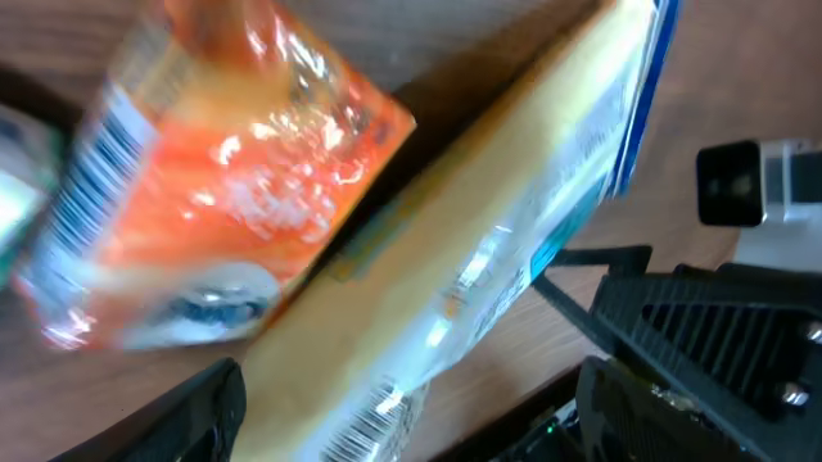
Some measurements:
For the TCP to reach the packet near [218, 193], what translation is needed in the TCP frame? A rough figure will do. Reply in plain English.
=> 4 cm left, 4 cm up and 0 cm forward from the fingertips.
